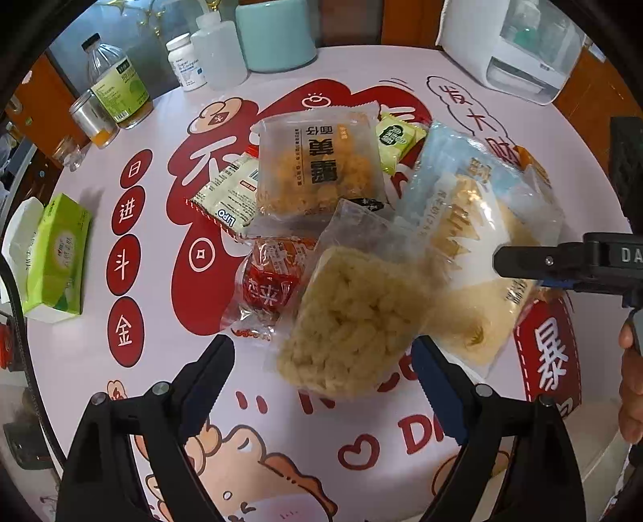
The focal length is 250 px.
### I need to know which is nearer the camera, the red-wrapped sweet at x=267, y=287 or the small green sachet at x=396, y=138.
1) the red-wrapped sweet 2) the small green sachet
1

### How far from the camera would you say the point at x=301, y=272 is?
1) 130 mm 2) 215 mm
1

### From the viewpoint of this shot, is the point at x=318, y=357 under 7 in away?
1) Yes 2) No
1

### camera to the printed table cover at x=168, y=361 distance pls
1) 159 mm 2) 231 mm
1

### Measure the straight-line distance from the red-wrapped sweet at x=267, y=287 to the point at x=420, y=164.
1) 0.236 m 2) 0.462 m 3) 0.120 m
3

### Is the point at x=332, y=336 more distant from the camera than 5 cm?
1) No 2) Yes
2

